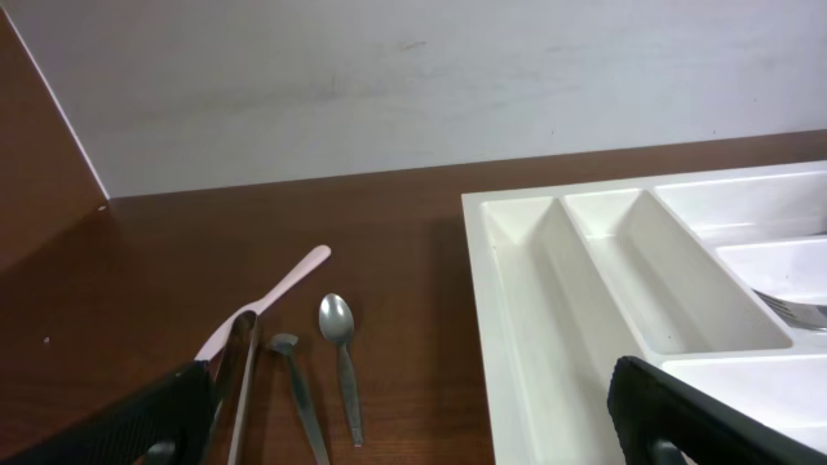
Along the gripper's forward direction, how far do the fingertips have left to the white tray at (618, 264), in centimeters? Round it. 26 cm
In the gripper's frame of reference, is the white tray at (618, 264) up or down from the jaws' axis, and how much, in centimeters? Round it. Down by 12 cm
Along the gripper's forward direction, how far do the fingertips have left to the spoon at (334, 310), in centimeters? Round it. 20 cm
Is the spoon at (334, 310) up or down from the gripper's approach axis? Down
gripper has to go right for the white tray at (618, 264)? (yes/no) Yes
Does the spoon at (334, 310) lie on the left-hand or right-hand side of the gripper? Left
